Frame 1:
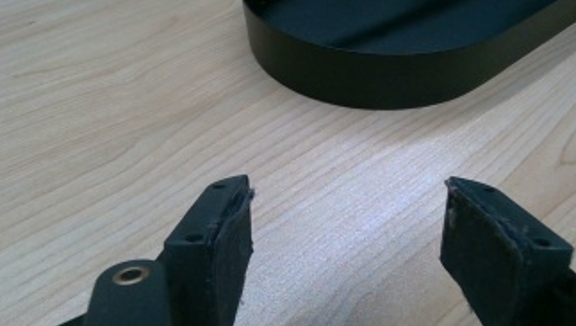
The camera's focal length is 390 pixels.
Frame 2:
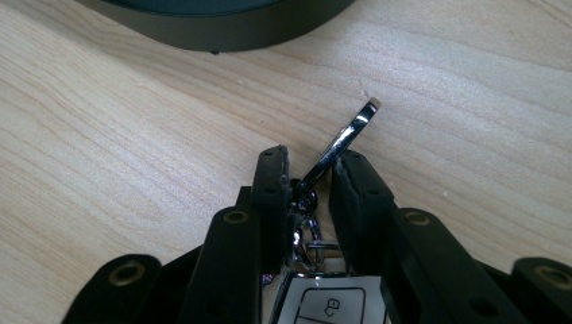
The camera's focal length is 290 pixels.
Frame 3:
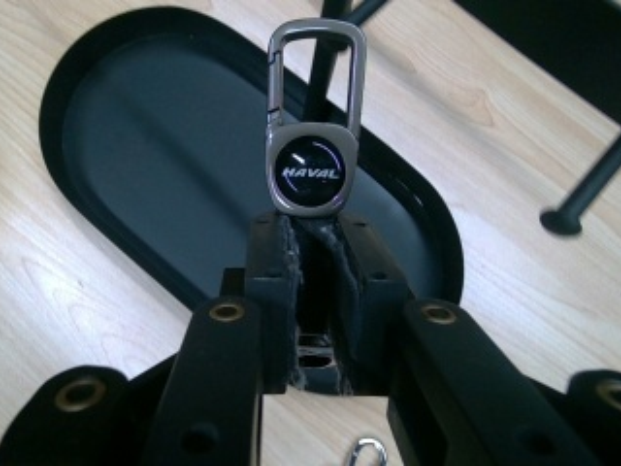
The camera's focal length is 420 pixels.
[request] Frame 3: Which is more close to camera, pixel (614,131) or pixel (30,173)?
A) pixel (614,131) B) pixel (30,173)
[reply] B) pixel (30,173)
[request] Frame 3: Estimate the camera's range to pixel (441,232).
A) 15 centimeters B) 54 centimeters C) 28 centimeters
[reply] C) 28 centimeters
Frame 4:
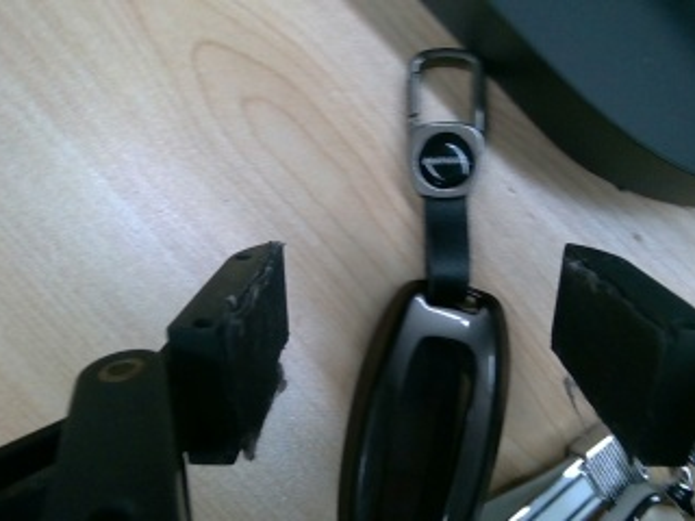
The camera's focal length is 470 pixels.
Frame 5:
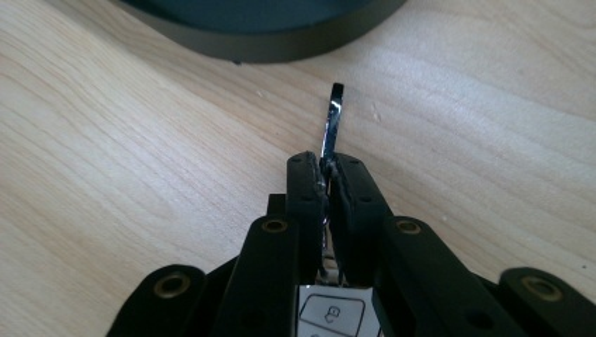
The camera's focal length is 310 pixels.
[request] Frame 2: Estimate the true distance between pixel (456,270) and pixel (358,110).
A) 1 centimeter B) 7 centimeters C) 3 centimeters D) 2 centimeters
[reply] B) 7 centimeters
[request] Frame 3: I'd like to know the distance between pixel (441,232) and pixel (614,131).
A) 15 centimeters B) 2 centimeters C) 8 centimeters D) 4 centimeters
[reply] A) 15 centimeters
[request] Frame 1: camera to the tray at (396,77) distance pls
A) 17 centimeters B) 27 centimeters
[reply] A) 17 centimeters
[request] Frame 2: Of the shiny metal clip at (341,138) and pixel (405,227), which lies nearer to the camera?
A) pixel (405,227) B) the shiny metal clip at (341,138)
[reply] A) pixel (405,227)
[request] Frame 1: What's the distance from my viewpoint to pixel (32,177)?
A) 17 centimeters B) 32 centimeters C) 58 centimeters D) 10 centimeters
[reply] A) 17 centimeters
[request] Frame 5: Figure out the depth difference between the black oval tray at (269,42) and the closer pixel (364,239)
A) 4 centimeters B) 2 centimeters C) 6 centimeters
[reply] B) 2 centimeters
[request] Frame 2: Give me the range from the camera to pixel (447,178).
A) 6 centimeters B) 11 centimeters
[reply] B) 11 centimeters
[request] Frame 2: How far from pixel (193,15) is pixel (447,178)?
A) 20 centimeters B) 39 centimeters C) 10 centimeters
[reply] C) 10 centimeters
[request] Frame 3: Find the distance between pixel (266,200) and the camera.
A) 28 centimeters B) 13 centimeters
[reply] A) 28 centimeters
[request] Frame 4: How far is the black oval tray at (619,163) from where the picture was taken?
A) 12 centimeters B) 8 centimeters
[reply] A) 12 centimeters
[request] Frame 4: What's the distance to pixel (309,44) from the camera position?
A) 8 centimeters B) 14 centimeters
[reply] B) 14 centimeters
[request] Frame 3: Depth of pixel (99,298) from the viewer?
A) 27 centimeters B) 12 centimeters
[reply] A) 27 centimeters
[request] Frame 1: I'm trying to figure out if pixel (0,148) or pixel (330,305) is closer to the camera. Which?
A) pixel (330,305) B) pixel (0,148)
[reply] A) pixel (330,305)
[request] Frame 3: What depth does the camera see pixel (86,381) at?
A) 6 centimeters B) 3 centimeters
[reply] A) 6 centimeters
